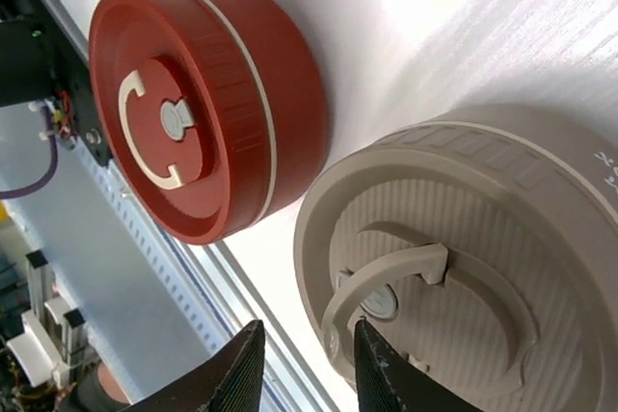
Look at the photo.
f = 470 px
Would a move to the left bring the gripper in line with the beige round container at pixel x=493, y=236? no
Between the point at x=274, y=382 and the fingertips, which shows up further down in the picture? The point at x=274, y=382 is further down in the picture.
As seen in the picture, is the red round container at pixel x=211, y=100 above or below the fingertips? The red round container at pixel x=211, y=100 appears above the fingertips in the picture.
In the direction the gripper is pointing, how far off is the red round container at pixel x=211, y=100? The red round container at pixel x=211, y=100 is 78 millimeters ahead.
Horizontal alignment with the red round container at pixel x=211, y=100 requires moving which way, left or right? I'm going with left.
